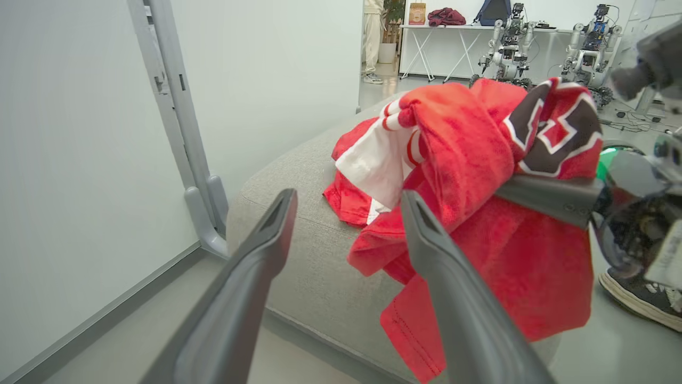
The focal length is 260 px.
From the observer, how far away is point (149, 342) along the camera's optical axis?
1.826ft

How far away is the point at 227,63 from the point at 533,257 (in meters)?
0.767

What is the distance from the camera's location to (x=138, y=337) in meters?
0.564

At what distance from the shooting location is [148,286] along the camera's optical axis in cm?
68.3

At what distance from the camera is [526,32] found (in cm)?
290.2

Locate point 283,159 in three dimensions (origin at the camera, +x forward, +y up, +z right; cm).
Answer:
(56.6, 9.5, -12.5)

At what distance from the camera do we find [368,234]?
187mm

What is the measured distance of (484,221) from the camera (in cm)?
18.1

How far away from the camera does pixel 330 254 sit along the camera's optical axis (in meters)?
0.389

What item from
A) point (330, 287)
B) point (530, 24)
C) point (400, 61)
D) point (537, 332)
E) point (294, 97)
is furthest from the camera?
point (400, 61)

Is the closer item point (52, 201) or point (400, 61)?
point (52, 201)

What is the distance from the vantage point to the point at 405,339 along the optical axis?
221 millimetres

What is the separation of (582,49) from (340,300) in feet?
12.439

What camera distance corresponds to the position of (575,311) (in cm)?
17.5

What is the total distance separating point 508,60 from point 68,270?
4.088m

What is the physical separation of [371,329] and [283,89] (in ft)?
2.608

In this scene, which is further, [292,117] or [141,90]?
[292,117]

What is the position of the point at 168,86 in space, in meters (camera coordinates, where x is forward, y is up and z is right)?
(0.564, 0.259, -0.387)

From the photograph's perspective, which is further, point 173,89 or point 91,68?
point 173,89

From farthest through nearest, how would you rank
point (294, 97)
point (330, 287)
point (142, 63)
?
point (294, 97)
point (142, 63)
point (330, 287)

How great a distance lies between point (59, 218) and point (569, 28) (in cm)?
431.2

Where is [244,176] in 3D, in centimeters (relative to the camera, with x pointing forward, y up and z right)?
(83.2, 8.3, -31.2)

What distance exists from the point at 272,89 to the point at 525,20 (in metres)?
3.664
